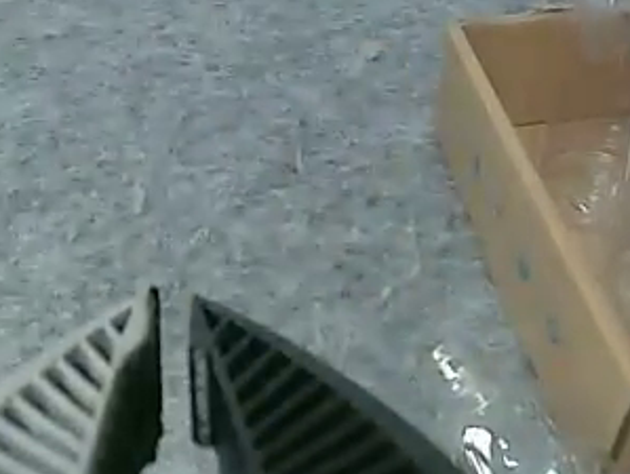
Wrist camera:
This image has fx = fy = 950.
distant one of the spot at pixel [36, 28], the spot at pixel [411, 298] = spot at pixel [36, 28]
depth at the spot at pixel [388, 336] (centimetres) = 38.5
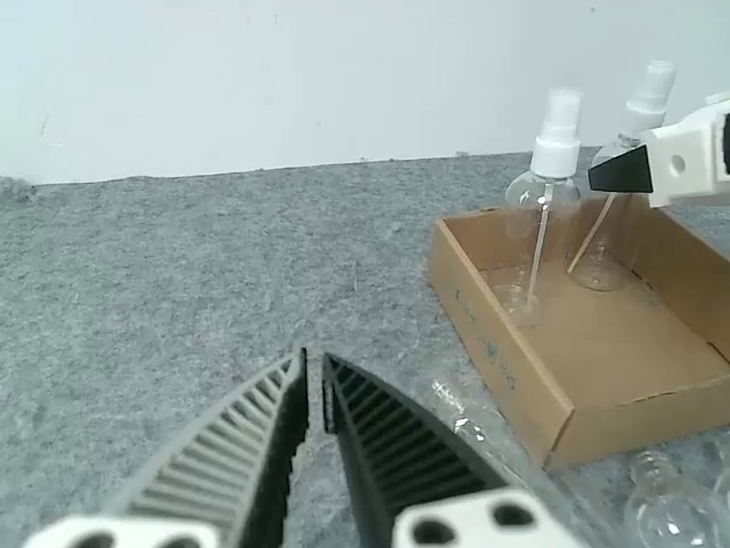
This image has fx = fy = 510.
distant one of the spot at pixel [613, 66], the spot at pixel [32, 475] = spot at pixel [613, 66]
depth at the spot at pixel [406, 478] (centimetres) = 8.7
